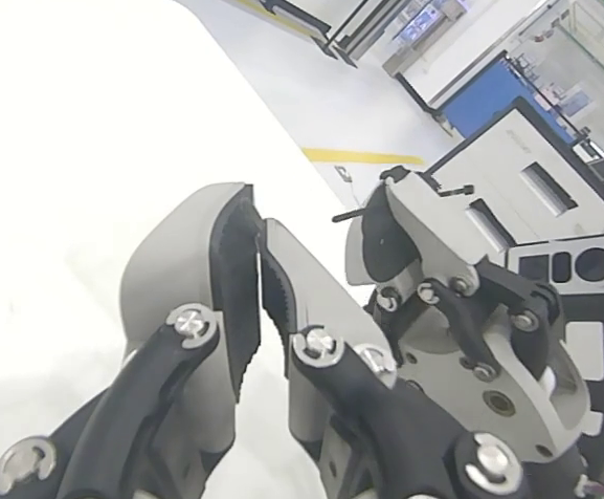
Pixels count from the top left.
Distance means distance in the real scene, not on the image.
distance the point at (523, 4) to the point at (460, 82): 67cm
depth to the point at (404, 42): 403cm
how much farther the point at (523, 4) is than the point at (246, 498): 308cm
estimated depth of the point at (66, 73): 35cm
estimated depth of the point at (138, 102): 40cm
distance camera to the point at (460, 82): 382cm
viewer distance to the point at (70, 41): 38cm
